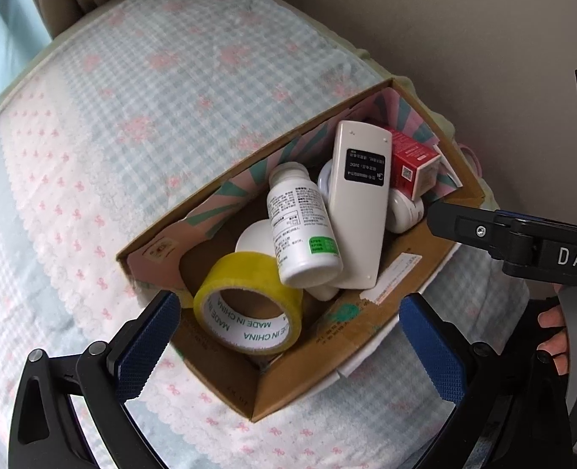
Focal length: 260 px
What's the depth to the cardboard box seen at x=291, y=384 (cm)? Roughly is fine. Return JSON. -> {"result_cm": 19}
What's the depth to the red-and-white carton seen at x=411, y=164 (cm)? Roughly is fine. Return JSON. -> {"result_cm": 22}
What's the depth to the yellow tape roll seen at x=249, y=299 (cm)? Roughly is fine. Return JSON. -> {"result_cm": 27}
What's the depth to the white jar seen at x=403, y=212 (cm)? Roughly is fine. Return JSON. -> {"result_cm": 25}
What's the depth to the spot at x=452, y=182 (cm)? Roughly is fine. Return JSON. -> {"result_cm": 24}
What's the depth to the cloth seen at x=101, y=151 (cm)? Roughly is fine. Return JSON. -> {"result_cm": 26}
